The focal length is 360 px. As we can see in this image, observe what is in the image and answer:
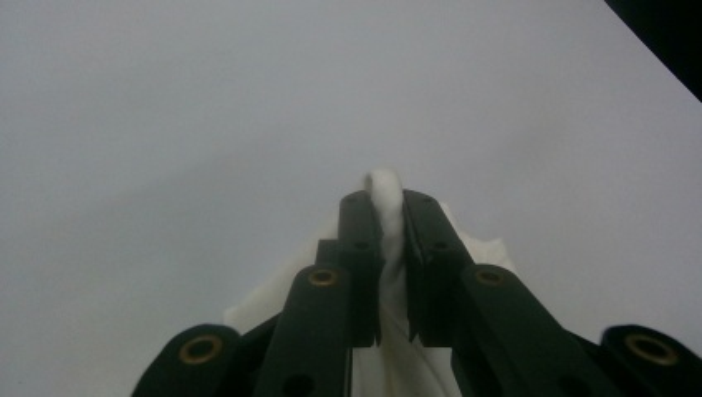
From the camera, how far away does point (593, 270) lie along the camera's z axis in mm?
255

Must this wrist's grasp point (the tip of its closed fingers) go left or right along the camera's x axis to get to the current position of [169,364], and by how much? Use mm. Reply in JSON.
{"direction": "left", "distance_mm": 37}

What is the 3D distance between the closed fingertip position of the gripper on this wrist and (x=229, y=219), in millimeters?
108

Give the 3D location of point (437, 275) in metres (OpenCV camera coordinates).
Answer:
(0.018, 0.016, 0.076)

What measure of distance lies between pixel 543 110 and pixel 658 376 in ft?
0.986

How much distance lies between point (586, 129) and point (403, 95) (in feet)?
0.582

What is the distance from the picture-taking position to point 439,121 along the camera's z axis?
265 millimetres

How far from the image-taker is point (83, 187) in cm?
17.6

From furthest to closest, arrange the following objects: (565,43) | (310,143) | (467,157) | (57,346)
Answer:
1. (565,43)
2. (467,157)
3. (310,143)
4. (57,346)

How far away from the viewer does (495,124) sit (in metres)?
0.282

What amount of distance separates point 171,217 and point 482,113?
23.2 centimetres

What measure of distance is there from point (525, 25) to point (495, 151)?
0.170 m

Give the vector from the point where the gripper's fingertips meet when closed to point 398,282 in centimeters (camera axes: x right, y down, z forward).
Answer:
(0.3, 1.4, -2.0)

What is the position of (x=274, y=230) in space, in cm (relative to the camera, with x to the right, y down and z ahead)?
(-4.2, 1.8, 19.6)

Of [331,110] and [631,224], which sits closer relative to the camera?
[331,110]

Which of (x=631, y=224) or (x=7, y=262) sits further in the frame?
(x=631, y=224)

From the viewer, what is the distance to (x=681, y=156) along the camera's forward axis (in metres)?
0.342

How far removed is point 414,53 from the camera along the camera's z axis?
0.286 meters

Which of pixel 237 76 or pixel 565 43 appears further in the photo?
pixel 565 43

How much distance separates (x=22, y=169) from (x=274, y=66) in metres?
0.146

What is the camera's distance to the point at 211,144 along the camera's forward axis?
0.671 ft

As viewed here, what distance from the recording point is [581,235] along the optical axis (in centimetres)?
26.5

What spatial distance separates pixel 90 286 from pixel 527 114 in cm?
31.7

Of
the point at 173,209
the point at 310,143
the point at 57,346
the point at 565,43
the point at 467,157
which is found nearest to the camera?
the point at 57,346

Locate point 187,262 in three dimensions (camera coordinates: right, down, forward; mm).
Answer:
(-81, 32, 177)

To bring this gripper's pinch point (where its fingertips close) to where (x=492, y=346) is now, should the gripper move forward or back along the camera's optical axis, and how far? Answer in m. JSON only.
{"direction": "back", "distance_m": 0.057}

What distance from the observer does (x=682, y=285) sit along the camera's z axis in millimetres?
276
